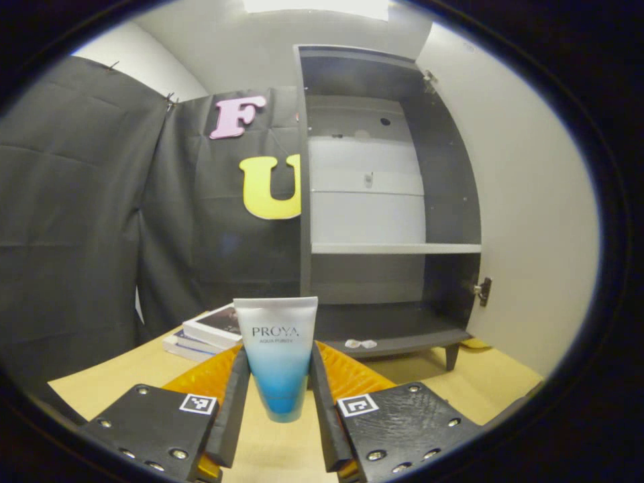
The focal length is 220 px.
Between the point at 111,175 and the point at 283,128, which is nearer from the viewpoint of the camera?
the point at 111,175

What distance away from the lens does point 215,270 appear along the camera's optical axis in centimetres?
24.0

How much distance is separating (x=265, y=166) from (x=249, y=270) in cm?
15.3

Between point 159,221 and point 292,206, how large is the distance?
0.187 m

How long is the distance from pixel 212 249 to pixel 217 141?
0.613 feet

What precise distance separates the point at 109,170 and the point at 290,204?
0.845ft

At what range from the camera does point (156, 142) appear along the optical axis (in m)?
0.240

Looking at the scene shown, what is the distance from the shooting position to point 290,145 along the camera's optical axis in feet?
0.891

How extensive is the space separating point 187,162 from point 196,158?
0.016m

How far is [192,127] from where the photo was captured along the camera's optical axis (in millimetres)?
260

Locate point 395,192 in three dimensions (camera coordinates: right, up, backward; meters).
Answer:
(0.080, 0.058, -0.214)

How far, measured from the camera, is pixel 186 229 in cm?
23.7

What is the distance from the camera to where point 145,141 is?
0.709 ft

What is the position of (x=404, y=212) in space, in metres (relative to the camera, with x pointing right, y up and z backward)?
(0.090, 0.035, -0.219)

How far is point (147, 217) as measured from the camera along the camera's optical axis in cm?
22.6

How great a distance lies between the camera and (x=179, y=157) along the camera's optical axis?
0.813 feet

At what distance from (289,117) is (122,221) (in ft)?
0.997

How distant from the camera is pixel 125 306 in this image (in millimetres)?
182

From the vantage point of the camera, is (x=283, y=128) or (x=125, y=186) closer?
(x=125, y=186)

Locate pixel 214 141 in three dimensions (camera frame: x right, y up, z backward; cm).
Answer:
(-15.3, 17.5, -26.1)
